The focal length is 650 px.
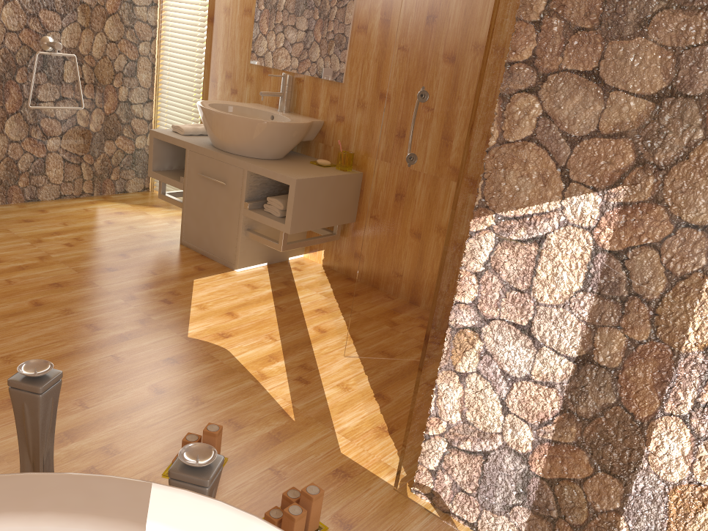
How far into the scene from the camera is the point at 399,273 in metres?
2.49

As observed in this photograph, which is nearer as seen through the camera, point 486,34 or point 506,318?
point 506,318

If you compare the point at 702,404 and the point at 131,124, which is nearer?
the point at 702,404

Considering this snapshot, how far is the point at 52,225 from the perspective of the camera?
11.7 ft

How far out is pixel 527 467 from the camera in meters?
1.60

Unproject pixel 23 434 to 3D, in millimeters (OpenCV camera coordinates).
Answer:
(-702, 359, 1371)

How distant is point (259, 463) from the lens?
1.91 m

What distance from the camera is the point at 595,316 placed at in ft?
4.71

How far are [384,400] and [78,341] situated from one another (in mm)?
1163

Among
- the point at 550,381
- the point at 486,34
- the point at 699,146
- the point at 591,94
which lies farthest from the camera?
the point at 486,34

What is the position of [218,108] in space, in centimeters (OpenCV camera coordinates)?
(-73, -85, 352)

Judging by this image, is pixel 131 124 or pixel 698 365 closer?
pixel 698 365

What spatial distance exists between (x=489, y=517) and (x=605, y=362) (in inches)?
21.8

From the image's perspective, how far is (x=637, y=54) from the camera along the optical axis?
4.25 ft

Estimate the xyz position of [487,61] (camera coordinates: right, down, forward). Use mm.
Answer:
(306, -466, 1492)

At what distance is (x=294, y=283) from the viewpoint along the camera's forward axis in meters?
3.31

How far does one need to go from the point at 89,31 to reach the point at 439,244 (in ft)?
8.67

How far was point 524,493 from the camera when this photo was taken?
1.62m

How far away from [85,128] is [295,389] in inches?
100.0

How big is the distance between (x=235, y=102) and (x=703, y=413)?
2940mm

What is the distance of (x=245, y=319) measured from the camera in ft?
9.25

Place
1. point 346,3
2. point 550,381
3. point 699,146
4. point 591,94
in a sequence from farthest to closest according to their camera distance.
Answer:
point 346,3
point 550,381
point 591,94
point 699,146

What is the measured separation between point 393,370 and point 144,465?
1.08 m
